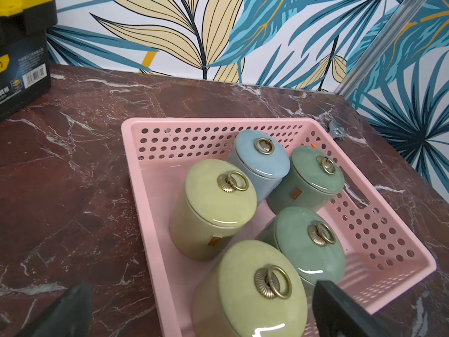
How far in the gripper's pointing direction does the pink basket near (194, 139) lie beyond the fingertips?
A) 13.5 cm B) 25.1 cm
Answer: B
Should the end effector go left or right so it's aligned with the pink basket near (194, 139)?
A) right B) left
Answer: B
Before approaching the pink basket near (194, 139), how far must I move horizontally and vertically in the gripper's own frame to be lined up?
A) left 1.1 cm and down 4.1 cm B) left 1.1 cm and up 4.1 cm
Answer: A
